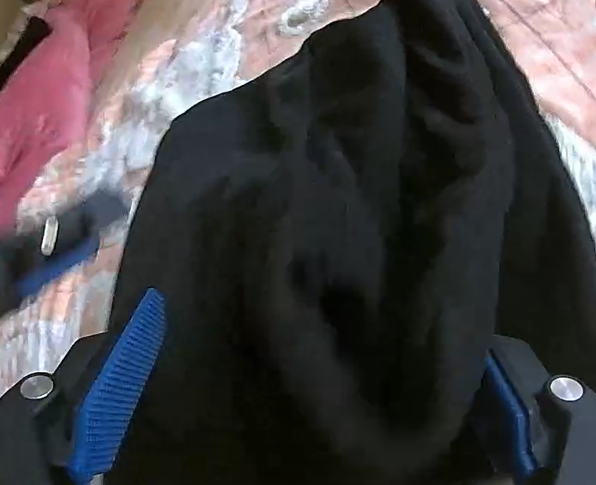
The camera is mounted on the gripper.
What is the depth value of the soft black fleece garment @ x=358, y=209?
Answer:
0.137 metres.
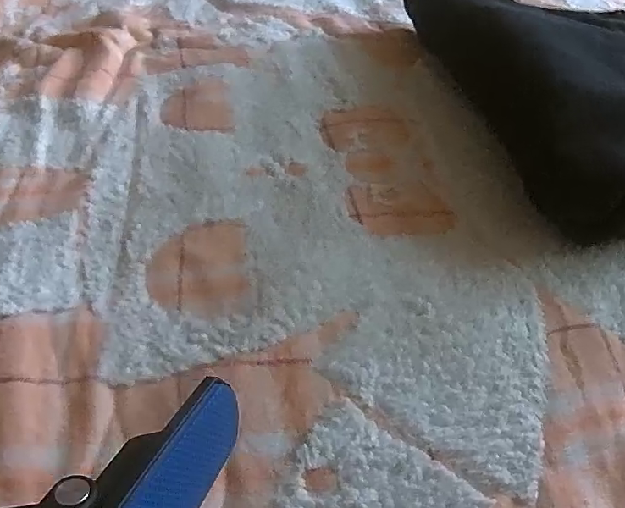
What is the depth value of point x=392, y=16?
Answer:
0.392 metres.
